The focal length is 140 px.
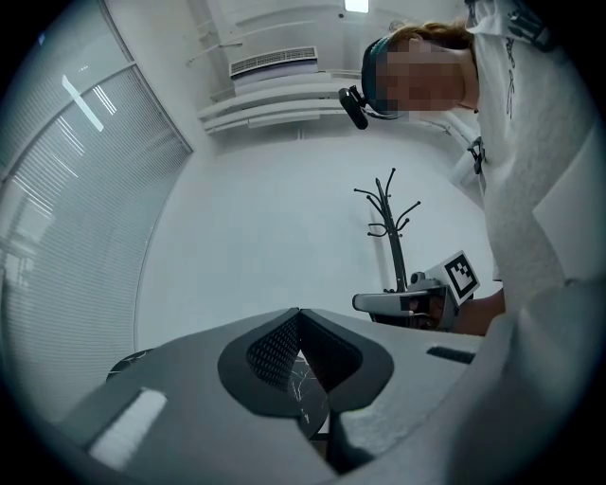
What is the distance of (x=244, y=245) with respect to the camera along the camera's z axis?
102.7 centimetres

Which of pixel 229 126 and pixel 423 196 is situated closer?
pixel 423 196

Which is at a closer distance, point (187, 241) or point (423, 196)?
point (423, 196)

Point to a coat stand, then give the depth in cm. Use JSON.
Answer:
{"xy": [390, 232], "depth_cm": 70.2}

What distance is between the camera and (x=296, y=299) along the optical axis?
0.840 meters

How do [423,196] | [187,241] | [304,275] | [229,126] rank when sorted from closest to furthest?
[304,275] < [423,196] < [187,241] < [229,126]

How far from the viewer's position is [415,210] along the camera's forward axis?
0.953 metres

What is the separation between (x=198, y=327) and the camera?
0.849 meters

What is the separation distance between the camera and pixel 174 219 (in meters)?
1.061

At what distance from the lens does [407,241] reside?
875 mm

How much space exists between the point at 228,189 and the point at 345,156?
119.0 cm

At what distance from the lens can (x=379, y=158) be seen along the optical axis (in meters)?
1.202

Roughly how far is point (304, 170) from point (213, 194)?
943 millimetres

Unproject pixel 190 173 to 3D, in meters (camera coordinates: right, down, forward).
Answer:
(-1.155, -0.704, 1.198)

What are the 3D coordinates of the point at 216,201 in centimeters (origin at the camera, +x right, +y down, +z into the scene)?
(-82.4, -38.6, 124.8)

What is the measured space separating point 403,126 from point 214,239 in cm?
275.3

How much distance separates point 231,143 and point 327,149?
1354 mm

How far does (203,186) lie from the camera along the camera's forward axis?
4.527ft
